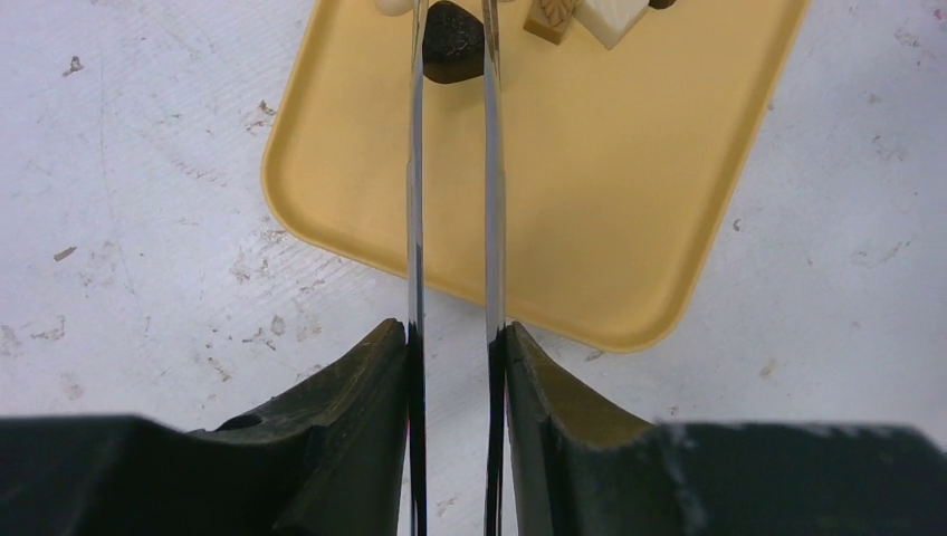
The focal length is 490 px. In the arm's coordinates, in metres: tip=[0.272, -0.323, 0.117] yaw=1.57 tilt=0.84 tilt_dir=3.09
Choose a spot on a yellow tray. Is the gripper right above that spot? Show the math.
Yellow tray: at (632, 117)
Going straight down, the gripper lands at: (451, 298)
Gap right in the image ≈ 0.092 m
Gap up in the image ≈ 0.092 m
Image right, in the arm's axes = (cos(yaw), sin(yaw)) = (cos(1.57), sin(1.57)) = (0.001, 1.000)
Image up, in the arm's axes = (-sin(yaw), cos(yaw)) = (-1.000, 0.001)
Move = gap right * image right + gap up * image up = 0.092 * (0.001, 1.000) + 0.092 * (-1.000, 0.001) = (-0.092, 0.092) m
Target = tip + move = (0.272, -0.323) + (-0.092, 0.092) = (0.180, -0.231) m
Length of the move = sqrt((-0.092)^2 + 0.092^2) = 0.130 m
Lined up (within 0.02 m)? 0.130 >= 0.02, so no
